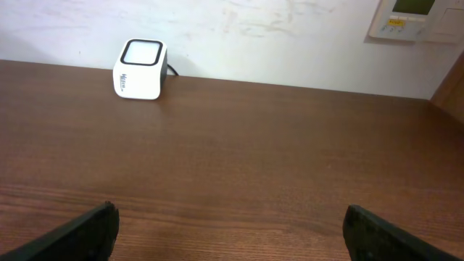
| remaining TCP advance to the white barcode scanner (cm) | 39.4 |
